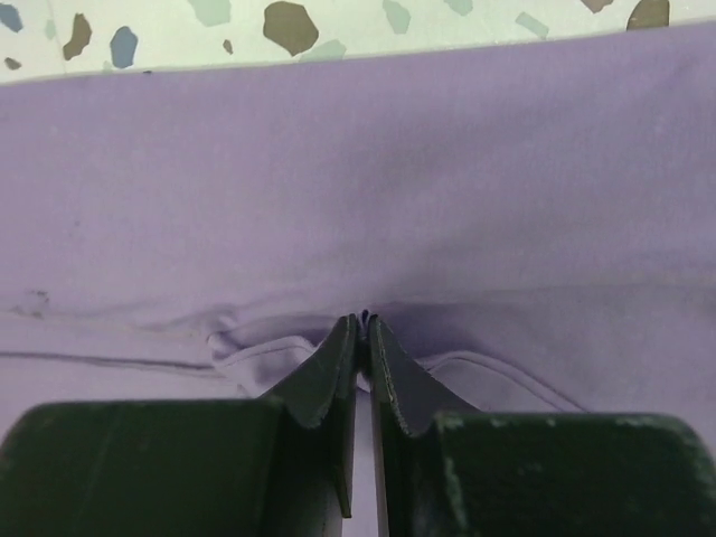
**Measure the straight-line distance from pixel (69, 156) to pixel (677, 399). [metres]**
0.25 metres

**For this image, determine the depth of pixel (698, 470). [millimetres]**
31 millimetres

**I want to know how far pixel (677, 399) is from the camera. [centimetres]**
15 centimetres

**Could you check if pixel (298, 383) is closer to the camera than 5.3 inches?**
Yep

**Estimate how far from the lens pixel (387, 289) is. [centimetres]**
16 centimetres

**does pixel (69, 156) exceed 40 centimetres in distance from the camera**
Nope

